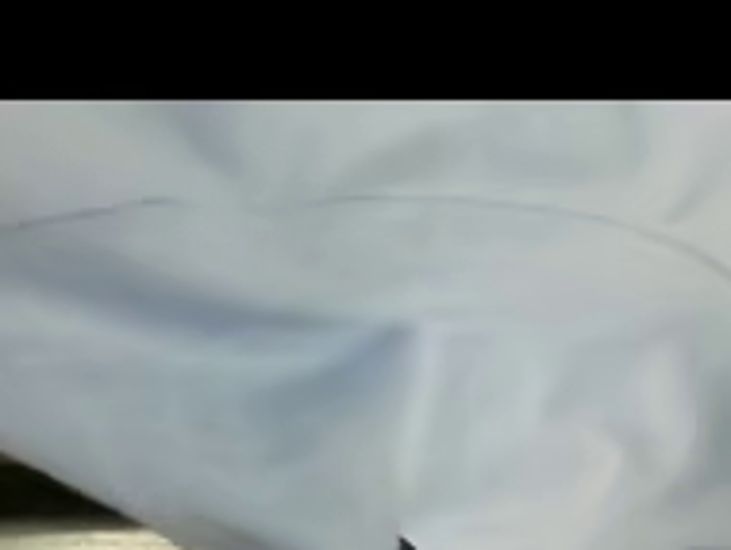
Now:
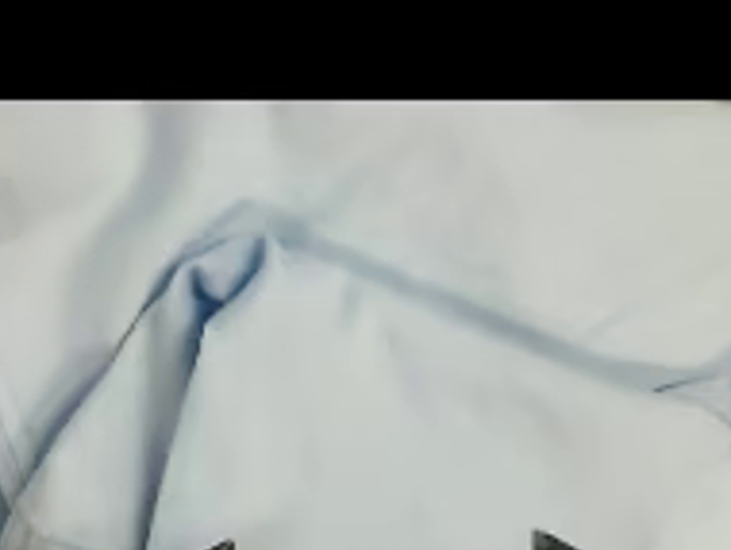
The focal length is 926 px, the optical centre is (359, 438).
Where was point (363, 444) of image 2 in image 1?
out of view
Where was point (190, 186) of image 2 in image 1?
out of view
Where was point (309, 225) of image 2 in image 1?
out of view
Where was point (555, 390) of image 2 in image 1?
out of view
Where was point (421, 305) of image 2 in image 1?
out of view
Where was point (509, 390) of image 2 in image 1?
out of view
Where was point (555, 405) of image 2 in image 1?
out of view
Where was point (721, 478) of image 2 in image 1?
out of view
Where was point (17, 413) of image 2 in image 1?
out of view
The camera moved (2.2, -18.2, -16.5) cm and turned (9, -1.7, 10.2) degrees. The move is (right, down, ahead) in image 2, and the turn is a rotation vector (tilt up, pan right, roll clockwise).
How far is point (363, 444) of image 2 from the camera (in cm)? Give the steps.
Same point in image 1: out of view, so can't triangulate
Depth ≈ 26.2 cm
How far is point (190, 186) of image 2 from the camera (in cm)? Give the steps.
Same point in image 1: out of view, so can't triangulate
Depth ≈ 21.6 cm
